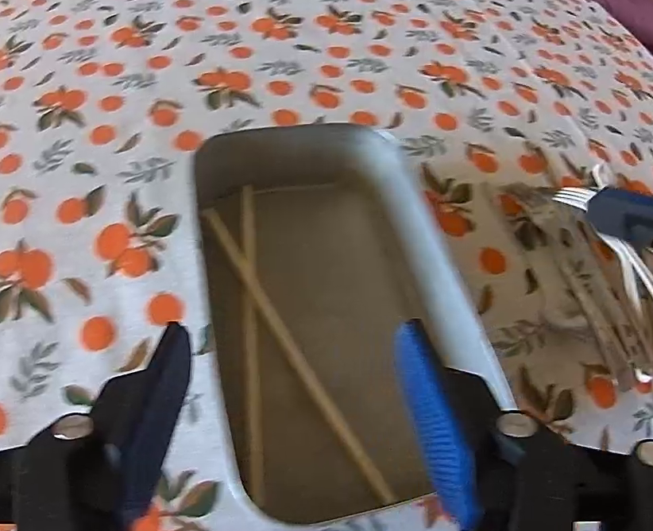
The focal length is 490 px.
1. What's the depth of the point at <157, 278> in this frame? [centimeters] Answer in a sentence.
The point at <157, 278> appears at a camera distance of 27.1 cm.
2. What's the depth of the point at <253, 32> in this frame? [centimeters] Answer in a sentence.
The point at <253, 32> appears at a camera distance of 42.4 cm.
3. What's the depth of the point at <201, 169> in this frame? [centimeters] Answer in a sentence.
The point at <201, 169> appears at a camera distance of 26.4 cm.
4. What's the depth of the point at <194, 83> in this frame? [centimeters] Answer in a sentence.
The point at <194, 83> appears at a camera distance of 37.2 cm.
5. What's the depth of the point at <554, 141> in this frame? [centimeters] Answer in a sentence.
The point at <554, 141> appears at a camera distance of 39.3 cm.
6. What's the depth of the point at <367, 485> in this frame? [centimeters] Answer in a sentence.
The point at <367, 485> appears at a camera distance of 22.4 cm.
